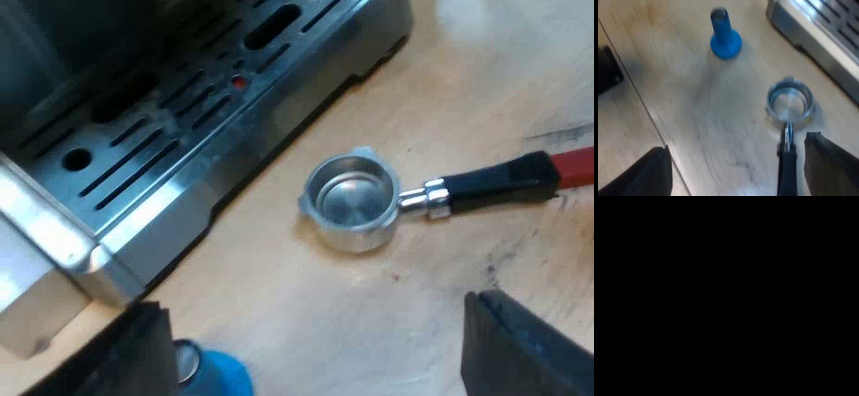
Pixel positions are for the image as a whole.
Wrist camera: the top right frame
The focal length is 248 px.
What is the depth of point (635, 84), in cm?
40.1
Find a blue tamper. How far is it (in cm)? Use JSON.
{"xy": [724, 34], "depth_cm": 36.3}
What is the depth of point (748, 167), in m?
0.331
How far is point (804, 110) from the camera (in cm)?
34.6
